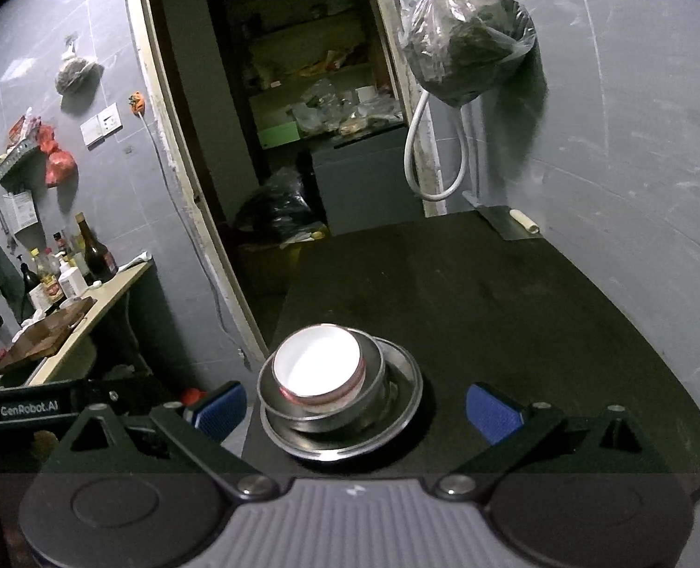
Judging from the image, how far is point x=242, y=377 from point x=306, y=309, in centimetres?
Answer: Point x=306, y=309 lies at a distance from point x=242, y=377 of about 92.3 centimetres.
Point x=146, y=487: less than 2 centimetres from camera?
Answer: No
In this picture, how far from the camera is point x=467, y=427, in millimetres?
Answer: Looking through the camera, point x=467, y=427 is about 286 millimetres away.
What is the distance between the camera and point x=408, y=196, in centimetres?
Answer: The camera sees point x=408, y=196 at a depth of 135.4 centimetres.
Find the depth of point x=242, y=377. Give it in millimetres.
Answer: Point x=242, y=377 has a depth from the camera of 1310 millimetres.
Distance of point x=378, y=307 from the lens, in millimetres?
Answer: The distance between the lens and point x=378, y=307 is 491 millimetres.
